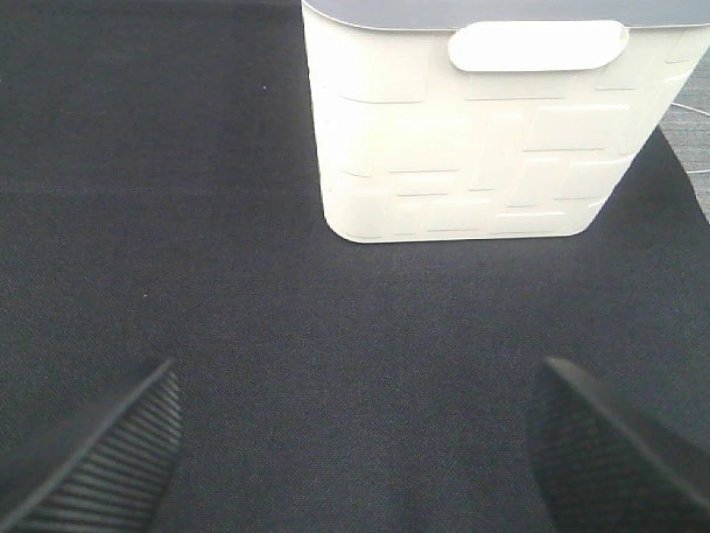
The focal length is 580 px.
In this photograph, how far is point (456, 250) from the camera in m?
0.414

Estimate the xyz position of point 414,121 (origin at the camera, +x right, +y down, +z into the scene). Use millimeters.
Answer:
(32, -78, 314)

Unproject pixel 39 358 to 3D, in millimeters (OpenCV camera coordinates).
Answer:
(-186, 54, 349)

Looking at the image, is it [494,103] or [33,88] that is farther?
[33,88]

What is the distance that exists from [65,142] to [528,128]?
0.349m

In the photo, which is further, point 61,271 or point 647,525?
point 61,271

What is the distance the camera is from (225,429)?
1.081ft

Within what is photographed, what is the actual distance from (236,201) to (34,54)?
0.854 ft

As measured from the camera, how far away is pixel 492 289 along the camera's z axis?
15.57 inches

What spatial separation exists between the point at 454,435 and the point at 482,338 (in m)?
0.067

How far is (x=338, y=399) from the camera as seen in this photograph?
0.343 meters

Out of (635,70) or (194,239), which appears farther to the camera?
(194,239)

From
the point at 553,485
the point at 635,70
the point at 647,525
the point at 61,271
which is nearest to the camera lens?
the point at 647,525

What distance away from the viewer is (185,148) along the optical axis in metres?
0.460

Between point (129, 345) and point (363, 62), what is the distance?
21.7 cm

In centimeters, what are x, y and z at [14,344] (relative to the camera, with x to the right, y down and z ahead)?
(-20.3, 4.7, 35.4)

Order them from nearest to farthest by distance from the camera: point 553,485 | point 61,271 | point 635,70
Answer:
point 553,485 < point 635,70 < point 61,271

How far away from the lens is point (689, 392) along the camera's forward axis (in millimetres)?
357

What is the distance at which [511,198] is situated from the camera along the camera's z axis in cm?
37.9

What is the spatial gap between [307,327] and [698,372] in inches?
9.62

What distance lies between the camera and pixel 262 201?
17.02 inches

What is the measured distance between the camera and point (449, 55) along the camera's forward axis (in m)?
0.279

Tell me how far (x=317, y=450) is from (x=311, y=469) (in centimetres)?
1.0
